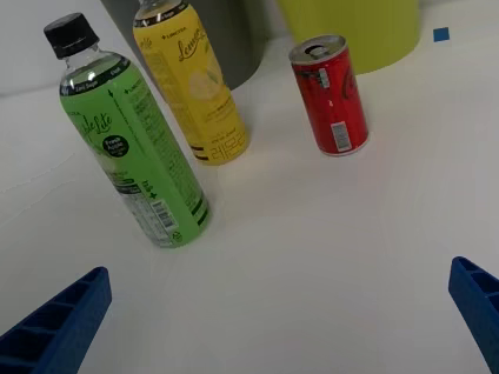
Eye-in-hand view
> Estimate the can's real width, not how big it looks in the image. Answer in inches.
approx. 2.0 inches
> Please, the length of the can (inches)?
approx. 4.5 inches
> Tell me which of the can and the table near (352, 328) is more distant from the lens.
the can
